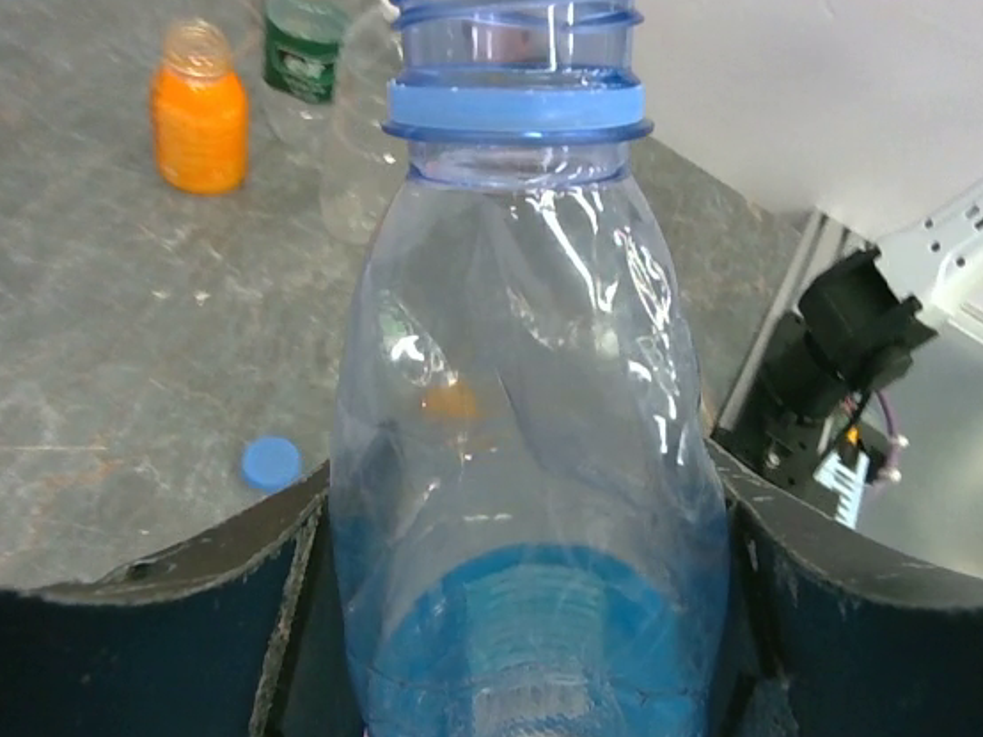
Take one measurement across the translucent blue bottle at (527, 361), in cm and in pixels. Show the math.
True size: about 4.7 cm
Edge pixels: (343, 361), (694, 361)
Apparent size = 694 - 343 = 351 px
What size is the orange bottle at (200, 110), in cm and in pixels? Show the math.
True size: about 12.0 cm
Edge pixels: (200, 20), (200, 192)
Apparent size = 192 - 20 = 172 px
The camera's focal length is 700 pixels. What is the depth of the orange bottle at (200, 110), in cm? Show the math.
Depth = focal length * true size / apparent size = 700 * 12.0 / 172 = 48.8 cm
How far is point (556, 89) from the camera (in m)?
0.081
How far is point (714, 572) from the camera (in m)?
0.074
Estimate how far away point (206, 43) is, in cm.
45.8
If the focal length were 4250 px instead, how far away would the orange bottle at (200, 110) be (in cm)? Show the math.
Depth = focal length * true size / apparent size = 4250 * 12.0 / 172 = 296.5 cm
